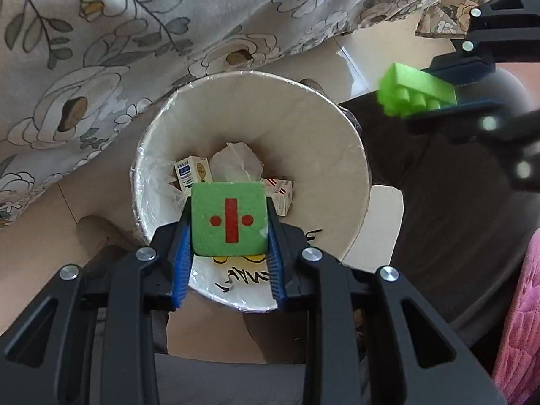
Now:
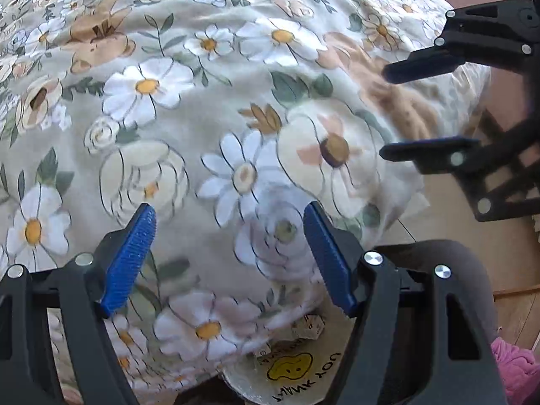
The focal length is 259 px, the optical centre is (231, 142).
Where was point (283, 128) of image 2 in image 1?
out of view
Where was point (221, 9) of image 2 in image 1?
out of view
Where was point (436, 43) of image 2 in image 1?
moved
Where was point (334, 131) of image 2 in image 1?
out of view
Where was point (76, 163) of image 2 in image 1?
out of view
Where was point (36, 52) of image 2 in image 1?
out of view
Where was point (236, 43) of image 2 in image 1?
out of view
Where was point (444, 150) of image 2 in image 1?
on the gripper
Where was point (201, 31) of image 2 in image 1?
out of view
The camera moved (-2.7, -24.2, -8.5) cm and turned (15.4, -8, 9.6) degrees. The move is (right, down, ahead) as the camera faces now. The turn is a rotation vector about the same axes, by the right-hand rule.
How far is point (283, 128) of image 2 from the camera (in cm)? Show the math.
Match in image 1: out of view, so can't triangulate
Estimated depth ≈ 18.3 cm
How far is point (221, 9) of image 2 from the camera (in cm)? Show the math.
Match in image 1: out of view, so can't triangulate
Estimated depth ≈ 26.2 cm
